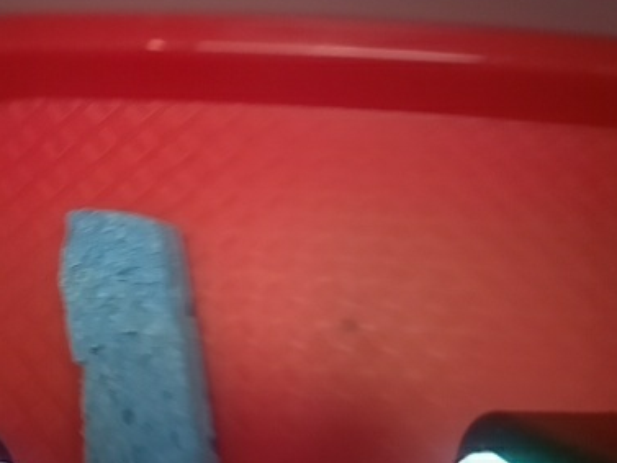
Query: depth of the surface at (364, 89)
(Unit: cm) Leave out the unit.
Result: 17.9
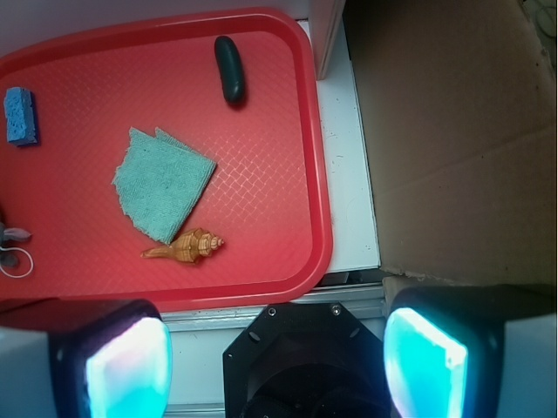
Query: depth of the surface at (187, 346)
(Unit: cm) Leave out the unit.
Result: 30.5
